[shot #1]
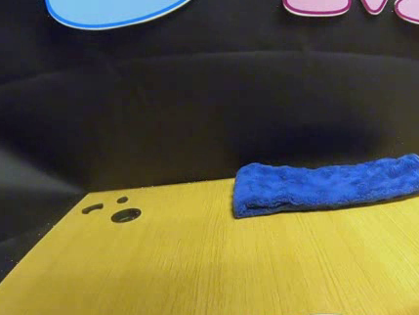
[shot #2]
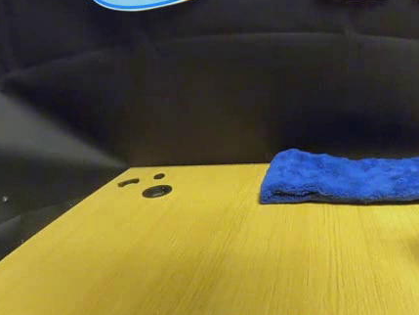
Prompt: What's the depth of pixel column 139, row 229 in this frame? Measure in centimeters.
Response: About 41.6 centimetres.

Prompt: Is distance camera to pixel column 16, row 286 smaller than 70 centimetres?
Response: yep

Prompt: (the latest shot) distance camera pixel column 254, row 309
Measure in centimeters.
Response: I'd estimate 23.3 centimetres.

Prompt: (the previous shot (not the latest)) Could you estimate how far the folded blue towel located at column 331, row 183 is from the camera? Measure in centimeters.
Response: The depth is 50.3 centimetres.

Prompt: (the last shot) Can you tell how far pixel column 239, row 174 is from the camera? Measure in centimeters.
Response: The camera is 57.1 centimetres from pixel column 239, row 174.

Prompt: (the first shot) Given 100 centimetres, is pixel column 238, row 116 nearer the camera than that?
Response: yep

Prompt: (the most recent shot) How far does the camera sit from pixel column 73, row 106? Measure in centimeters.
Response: 59.4 centimetres from the camera.

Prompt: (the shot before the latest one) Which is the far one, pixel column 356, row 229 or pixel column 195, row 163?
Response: Looks like pixel column 195, row 163.

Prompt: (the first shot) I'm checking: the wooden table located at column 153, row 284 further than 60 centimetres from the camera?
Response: nope

